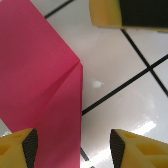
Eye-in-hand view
Along where the gripper points, the separation between its tips and the paper at (27, 66) is 62 mm.
The sideways correction needed to align the end effector with the paper at (27, 66) is 46 mm to the left.
In the wrist camera image, the vertical offset of the paper at (27, 66) from the gripper's pointing line is 27 mm up.
